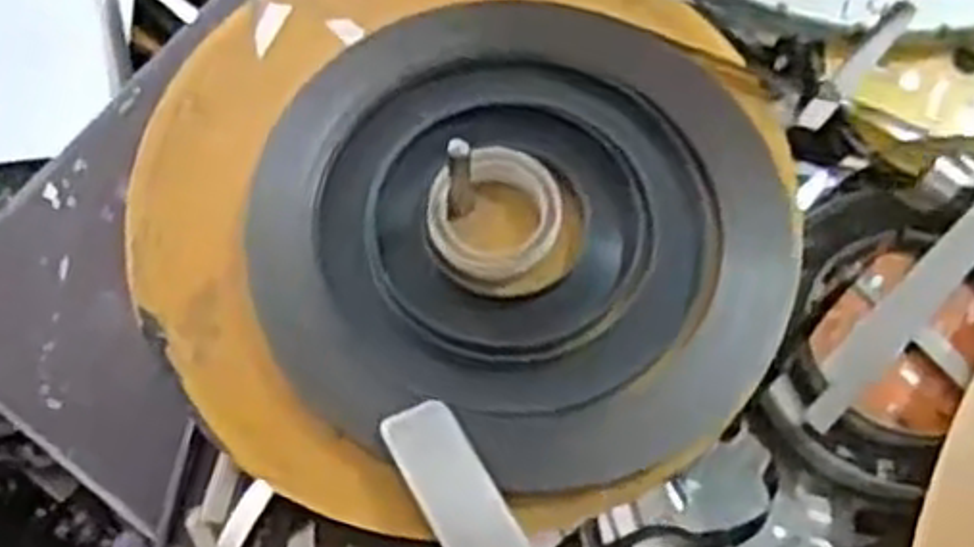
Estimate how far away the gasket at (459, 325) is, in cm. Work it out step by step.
Edge pixels: (245, 250), (800, 250)
Actual size: about 24.4 cm
Apparent size = 800 - 245 = 555 px
Focal length: about 1280 px
Depth = focal length * actual size / apparent size = 1280 * 24.4 / 555 = 56.3 cm
